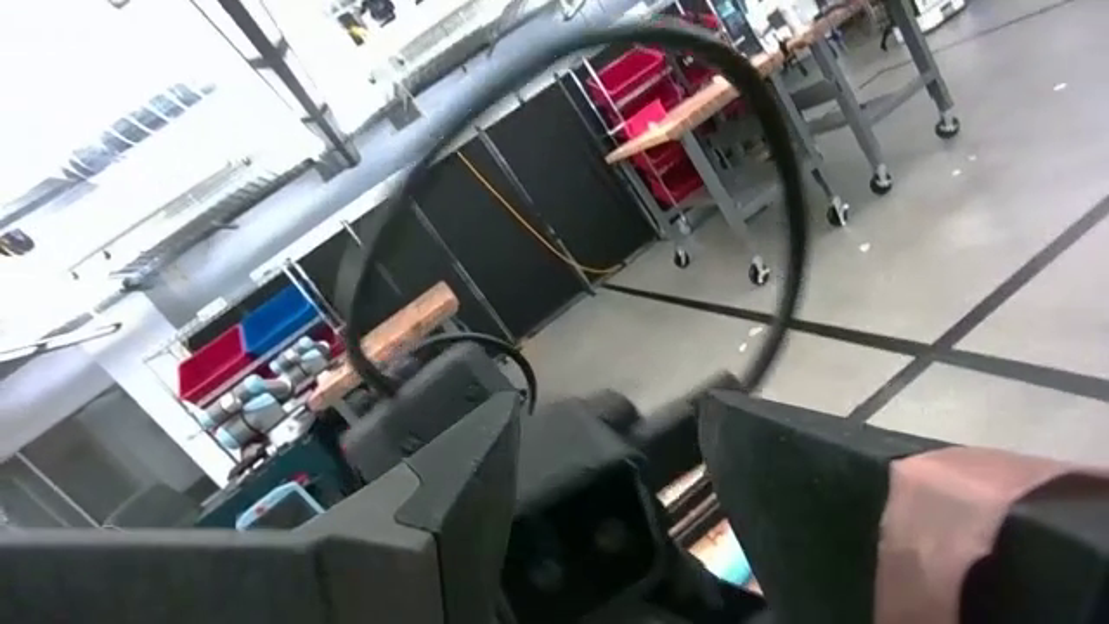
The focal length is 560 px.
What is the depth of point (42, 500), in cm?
433.3
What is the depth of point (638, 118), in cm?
390.5
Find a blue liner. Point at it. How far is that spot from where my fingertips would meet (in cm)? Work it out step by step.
Where the fingertips would meet: pixel (611, 412), depth ≈ 10.9 cm
Blue liner: pixel (286, 312), depth ≈ 427.1 cm
Forward = object depth - fingertip depth = 427.1 - 10.9 = 416.2 cm
Right of the fingertips ≈ -207.7 cm
Down from the fingertips ≈ -4.6 cm
Straight-line distance = sqrt(forward^2 + right^2 + down^2) = sqrt(416.2^2 + (-207.7)^2 + (-4.6)^2) = 465.2 cm
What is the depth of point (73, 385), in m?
4.444
